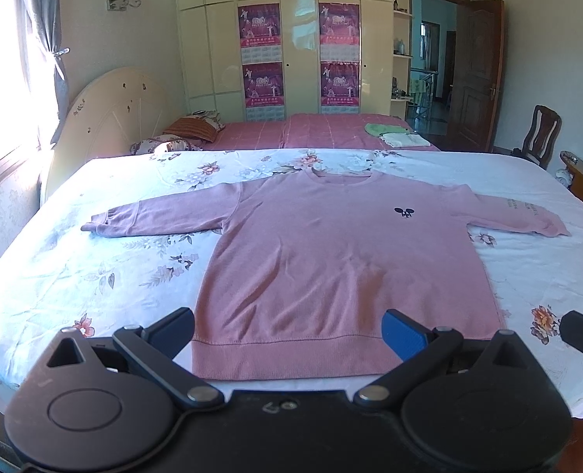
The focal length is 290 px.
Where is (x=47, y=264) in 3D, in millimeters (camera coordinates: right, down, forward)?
(-571, 61, 496)

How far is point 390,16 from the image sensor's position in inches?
84.68

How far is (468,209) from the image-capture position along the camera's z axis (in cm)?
61.3

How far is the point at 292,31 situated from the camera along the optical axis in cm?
229.4

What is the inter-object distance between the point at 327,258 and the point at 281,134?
1.699 metres

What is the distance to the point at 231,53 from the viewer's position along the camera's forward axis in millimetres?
2414

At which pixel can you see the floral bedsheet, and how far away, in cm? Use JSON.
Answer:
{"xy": [103, 266], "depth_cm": 50.5}

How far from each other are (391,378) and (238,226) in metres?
0.548

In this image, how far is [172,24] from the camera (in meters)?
2.063

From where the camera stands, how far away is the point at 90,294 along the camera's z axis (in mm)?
445

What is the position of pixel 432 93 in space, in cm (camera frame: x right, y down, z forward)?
(243.9, -249.8, 414.1)

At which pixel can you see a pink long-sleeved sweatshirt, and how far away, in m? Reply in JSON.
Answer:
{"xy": [336, 251], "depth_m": 0.519}

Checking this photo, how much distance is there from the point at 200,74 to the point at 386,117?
1867 millimetres

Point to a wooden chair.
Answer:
(540, 134)

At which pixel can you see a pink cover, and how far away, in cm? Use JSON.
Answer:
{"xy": [317, 134], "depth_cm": 184.0}

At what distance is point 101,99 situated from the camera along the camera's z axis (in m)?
1.247

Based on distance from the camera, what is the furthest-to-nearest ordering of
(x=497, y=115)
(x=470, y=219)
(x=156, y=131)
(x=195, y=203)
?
1. (x=497, y=115)
2. (x=156, y=131)
3. (x=195, y=203)
4. (x=470, y=219)

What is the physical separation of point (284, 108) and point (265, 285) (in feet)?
8.881

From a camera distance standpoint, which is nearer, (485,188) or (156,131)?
(485,188)

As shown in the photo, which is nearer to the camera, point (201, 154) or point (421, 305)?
point (421, 305)

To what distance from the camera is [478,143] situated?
281.3cm

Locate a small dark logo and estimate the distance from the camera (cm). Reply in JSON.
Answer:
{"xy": [404, 212], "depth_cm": 61.2}
